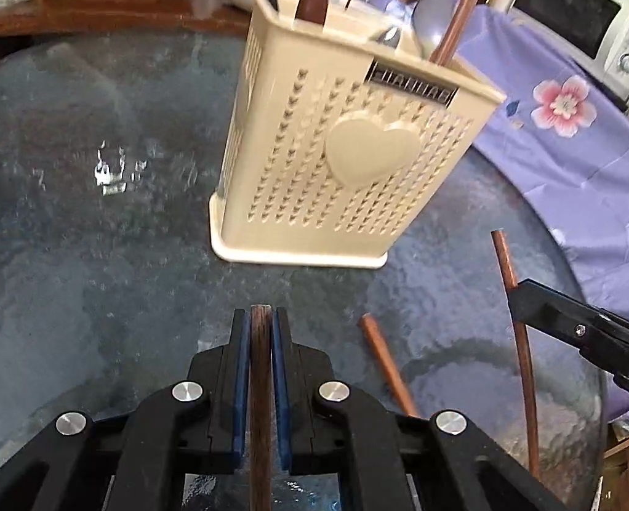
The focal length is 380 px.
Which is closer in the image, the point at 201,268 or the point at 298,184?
the point at 298,184

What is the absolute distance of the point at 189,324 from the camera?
8.02 inches

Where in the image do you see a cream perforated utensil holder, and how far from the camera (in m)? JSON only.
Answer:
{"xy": [325, 151], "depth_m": 0.188}

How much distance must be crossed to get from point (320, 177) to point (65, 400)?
0.180 metres

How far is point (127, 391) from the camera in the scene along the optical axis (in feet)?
0.540

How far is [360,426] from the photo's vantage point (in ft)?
0.239

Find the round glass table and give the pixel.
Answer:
[16, 238]

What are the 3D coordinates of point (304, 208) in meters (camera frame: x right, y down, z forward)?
(-0.006, -0.028, 0.223)

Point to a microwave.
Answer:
[578,16]

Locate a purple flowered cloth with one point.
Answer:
(589, 176)

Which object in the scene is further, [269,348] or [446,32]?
[446,32]

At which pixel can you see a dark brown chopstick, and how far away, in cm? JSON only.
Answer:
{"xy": [260, 423], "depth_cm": 11.4}

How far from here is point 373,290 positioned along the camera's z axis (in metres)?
0.273

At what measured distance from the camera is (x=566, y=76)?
66.1cm

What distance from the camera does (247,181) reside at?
0.197 metres

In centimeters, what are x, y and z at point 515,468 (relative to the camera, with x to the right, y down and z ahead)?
(4.0, 4.1, 5.7)

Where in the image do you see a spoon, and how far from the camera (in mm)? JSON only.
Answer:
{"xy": [433, 13], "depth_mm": 197}

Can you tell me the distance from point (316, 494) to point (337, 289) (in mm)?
138

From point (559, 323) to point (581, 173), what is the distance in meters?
0.684

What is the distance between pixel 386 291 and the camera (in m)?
0.278

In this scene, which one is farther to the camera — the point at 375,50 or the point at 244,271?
the point at 244,271

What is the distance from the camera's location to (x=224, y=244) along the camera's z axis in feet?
0.787

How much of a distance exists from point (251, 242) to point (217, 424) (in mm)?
173
